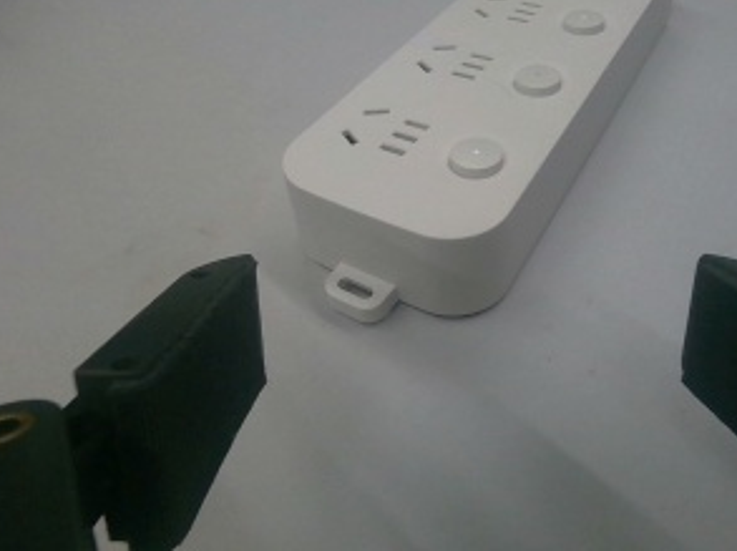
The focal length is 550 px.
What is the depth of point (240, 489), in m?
0.123
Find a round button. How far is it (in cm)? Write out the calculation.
Position in the image: (476, 154)
Edges: (448, 158), (504, 158)
Size in the image = 504 - 448 = 56 px
Physical size ≈ 1.4 cm
Distance = focal length * physical size / size in the image = 550 * 1.4 / 56 = 13.8 cm
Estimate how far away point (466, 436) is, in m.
0.128
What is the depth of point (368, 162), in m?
0.149
